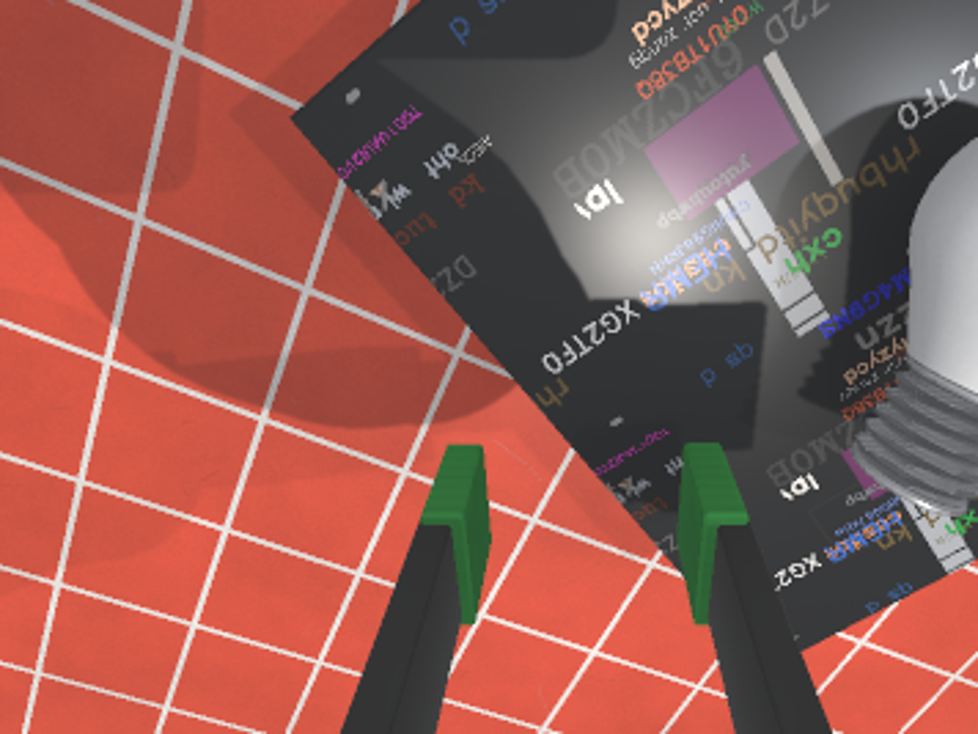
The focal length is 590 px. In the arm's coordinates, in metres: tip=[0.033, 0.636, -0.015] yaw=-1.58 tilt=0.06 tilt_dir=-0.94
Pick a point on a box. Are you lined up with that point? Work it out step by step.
Box: at (869, 15)
Going straight down, the gripper lands at: (573, 378)
Error right in the picture: about 0.039 m
Error up in the picture: about 0.070 m
Picture right, in the arm's axes = (cos(yaw), sin(yaw)) = (cos(-1.58), sin(-1.58)) = (-0.009, -1.000)
Picture up, in the arm's axes = (-sin(yaw), cos(yaw)) = (1.000, -0.009)
Move = error right * picture right + error up * picture up = 0.039 * (-0.009, -1.000) + 0.070 * (1.000, -0.009) = (0.070, -0.040) m
Goal = tip + move = (0.033, 0.636) + (0.070, -0.040) = (0.103, 0.596) m
Length of the move = sqrt(0.070^2 + (-0.040)^2) = 0.081 m
Lined up (within 0.02 m)? 0.081 >= 0.02, so no
